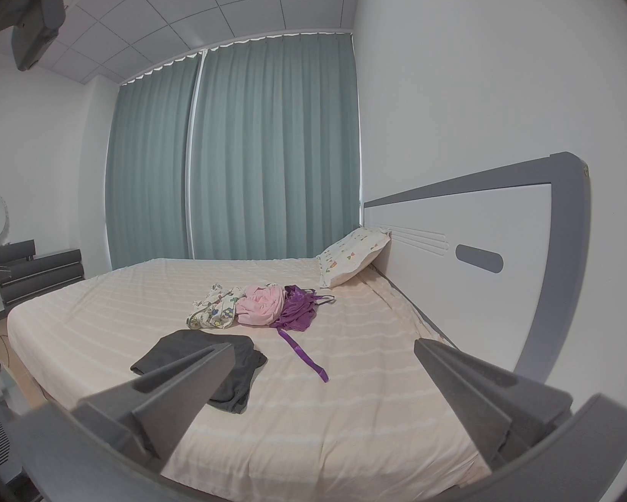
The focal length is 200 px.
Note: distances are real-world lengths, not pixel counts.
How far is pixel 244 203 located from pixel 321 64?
1.711 m

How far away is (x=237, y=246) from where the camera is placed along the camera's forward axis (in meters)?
1.978

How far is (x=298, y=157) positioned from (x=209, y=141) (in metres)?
0.995

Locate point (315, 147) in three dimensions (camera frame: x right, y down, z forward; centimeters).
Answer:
(1.5, -99.9, 178.4)

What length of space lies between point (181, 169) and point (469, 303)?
2523 mm

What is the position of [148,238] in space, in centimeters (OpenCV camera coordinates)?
(-199.2, -14.3, 196.9)

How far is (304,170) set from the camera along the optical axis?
182.2cm

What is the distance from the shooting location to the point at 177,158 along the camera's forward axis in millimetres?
1808

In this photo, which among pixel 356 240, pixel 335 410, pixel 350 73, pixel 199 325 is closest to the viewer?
pixel 335 410

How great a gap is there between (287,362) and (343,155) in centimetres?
183.7

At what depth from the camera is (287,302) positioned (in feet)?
2.175

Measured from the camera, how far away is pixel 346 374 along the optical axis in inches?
16.16

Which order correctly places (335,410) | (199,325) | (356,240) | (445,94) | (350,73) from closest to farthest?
(335,410), (445,94), (199,325), (356,240), (350,73)

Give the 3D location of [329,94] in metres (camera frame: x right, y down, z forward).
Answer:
(0.150, -1.575, 1.667)

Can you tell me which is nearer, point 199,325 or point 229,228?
point 199,325

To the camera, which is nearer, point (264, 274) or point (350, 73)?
point (264, 274)

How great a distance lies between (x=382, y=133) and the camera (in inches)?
41.12

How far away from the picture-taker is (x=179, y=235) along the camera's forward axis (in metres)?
1.944

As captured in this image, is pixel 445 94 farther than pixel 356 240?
No

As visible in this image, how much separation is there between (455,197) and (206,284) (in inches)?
46.68

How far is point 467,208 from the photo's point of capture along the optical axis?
388 mm

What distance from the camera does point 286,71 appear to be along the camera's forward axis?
1626 mm

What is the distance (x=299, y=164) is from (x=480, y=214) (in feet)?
5.665
